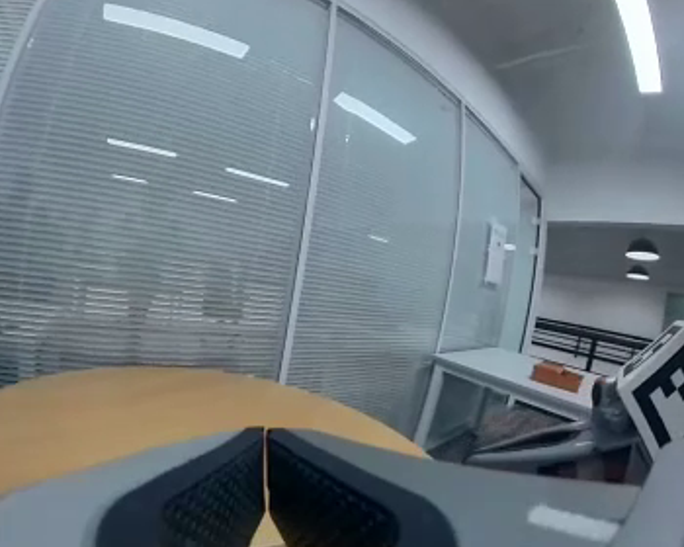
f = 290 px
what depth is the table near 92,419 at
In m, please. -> approx. 0.4 meters
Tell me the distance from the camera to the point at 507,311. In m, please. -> approx. 2.7 meters
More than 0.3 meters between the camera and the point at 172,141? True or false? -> true
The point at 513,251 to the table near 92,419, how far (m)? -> approx. 3.1 meters
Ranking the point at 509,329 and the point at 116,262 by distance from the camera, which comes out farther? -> the point at 509,329
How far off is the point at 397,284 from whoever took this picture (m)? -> approx. 1.5 meters
